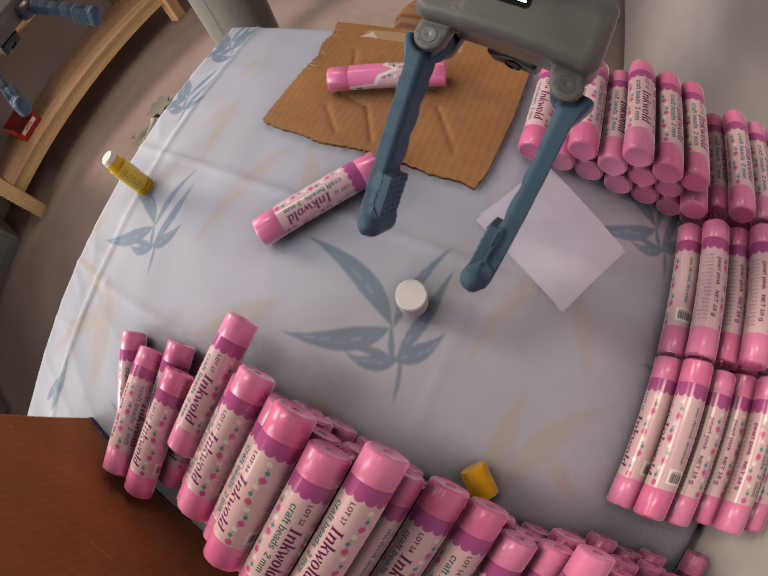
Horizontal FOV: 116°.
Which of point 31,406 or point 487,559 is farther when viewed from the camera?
point 31,406

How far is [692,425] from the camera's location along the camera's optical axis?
185mm

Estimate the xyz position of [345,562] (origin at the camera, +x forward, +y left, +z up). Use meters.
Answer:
(0.163, 0.020, -0.145)

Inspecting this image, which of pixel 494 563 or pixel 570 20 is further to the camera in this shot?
pixel 494 563

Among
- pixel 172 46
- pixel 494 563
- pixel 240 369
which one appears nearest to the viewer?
pixel 494 563

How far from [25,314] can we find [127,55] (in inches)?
62.73

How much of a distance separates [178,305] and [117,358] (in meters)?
0.095

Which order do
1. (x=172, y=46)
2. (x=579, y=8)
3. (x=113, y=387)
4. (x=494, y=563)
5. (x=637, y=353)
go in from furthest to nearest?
(x=172, y=46), (x=113, y=387), (x=637, y=353), (x=494, y=563), (x=579, y=8)

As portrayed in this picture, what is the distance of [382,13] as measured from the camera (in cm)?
132.4

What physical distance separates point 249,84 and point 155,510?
1.478 ft

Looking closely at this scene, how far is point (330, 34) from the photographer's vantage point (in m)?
0.385

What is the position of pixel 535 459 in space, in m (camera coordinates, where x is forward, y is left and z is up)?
(0.241, -0.110, -0.125)

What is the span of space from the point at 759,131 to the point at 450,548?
1.413 ft

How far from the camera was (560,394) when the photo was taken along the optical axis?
25.1 cm

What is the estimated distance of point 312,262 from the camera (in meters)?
0.306

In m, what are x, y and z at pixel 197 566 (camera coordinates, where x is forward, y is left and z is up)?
(0.208, 0.142, -0.212)

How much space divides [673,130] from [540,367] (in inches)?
8.58

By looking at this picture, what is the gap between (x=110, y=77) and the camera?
1581 mm

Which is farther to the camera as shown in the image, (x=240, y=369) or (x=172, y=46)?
(x=172, y=46)

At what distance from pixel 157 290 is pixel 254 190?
0.137 m

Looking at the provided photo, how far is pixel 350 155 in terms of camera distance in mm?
329

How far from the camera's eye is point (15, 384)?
3.724 ft

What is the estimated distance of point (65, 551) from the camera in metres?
0.134
